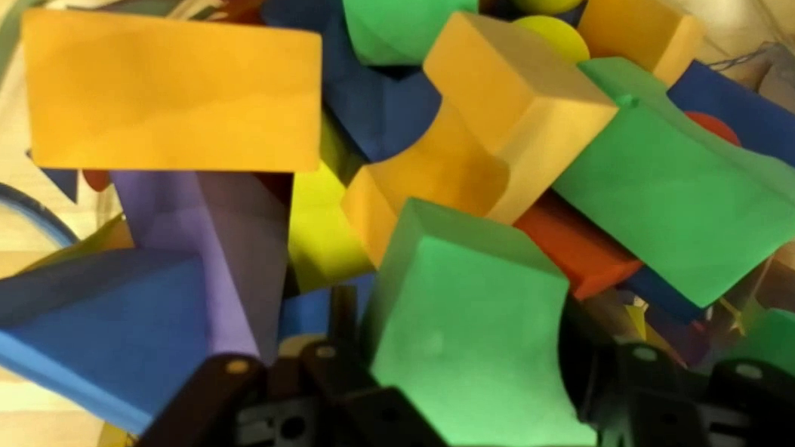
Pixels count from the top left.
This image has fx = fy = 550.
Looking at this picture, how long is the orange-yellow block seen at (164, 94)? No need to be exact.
7cm.
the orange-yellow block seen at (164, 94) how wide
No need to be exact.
4cm.
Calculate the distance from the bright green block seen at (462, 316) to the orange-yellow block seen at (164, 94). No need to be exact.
9cm.
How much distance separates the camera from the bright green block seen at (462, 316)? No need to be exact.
14cm.
